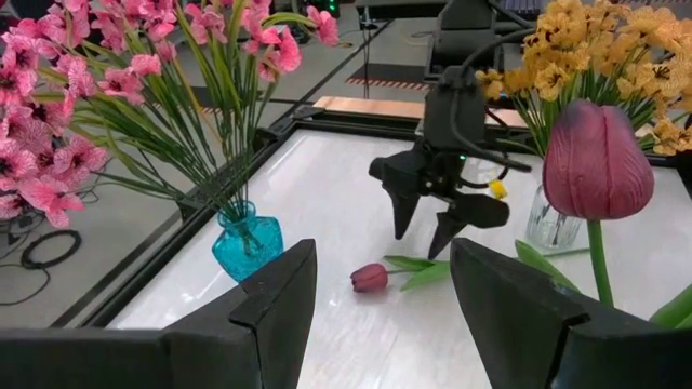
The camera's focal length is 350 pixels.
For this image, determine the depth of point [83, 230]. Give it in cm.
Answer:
Estimated at 201.4 centimetres.
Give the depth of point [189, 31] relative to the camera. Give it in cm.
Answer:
Estimated at 28.5 centimetres.
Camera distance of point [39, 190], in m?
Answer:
0.218 metres.
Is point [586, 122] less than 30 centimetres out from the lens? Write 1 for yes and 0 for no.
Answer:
1
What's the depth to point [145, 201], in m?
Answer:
I'd estimate 2.175 metres.
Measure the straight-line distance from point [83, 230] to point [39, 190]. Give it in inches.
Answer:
The distance is about 88.7 inches.
